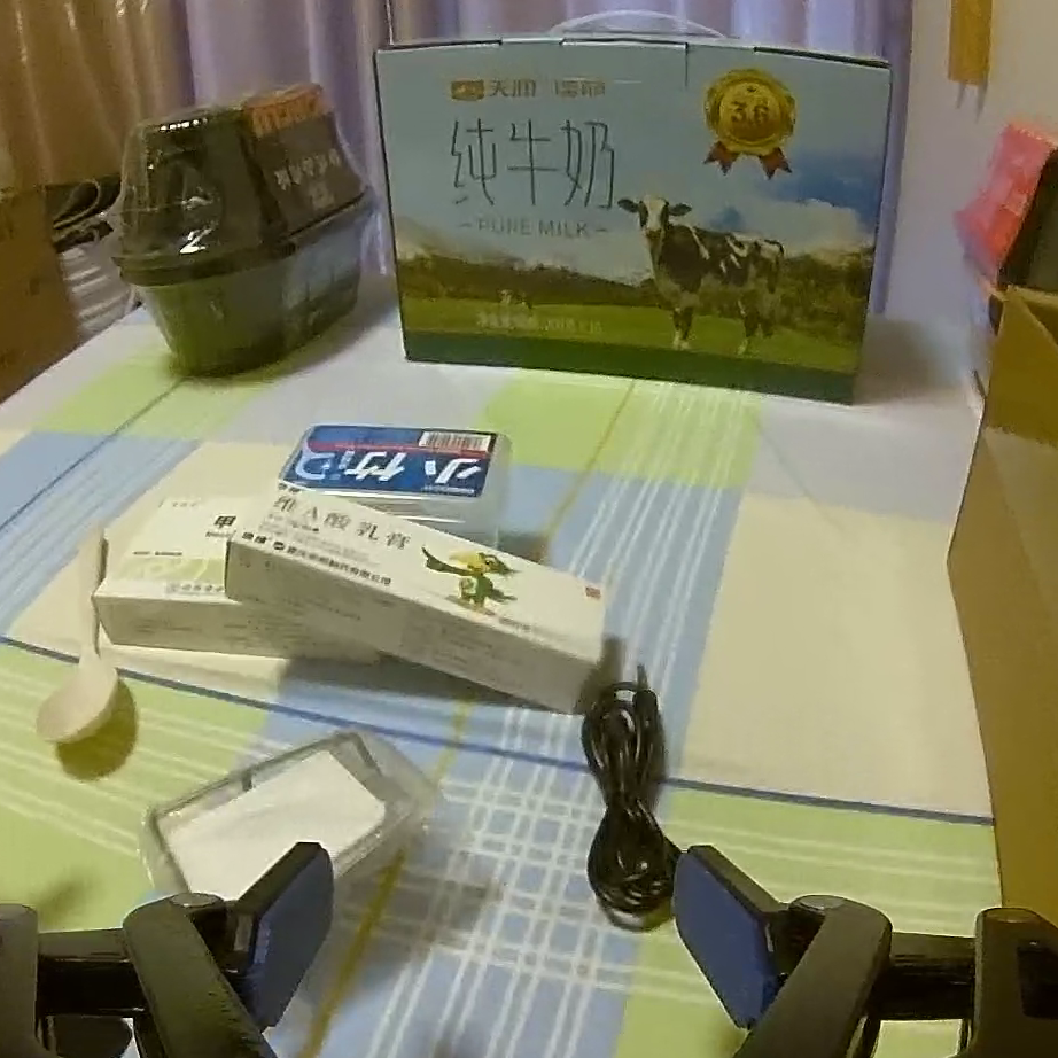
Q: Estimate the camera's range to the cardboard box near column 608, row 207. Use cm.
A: I'd say 41.2 cm.
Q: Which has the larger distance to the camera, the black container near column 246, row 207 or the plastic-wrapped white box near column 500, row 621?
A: The more distant is the black container.
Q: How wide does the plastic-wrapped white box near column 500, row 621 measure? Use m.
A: About 0.045 m.
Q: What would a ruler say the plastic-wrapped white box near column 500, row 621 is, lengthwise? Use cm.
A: It's about 12.5 cm long.
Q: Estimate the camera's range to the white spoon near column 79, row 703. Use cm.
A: 30.0 cm, roughly.
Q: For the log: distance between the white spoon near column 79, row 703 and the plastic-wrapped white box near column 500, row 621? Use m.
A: Estimated: 0.164 m.
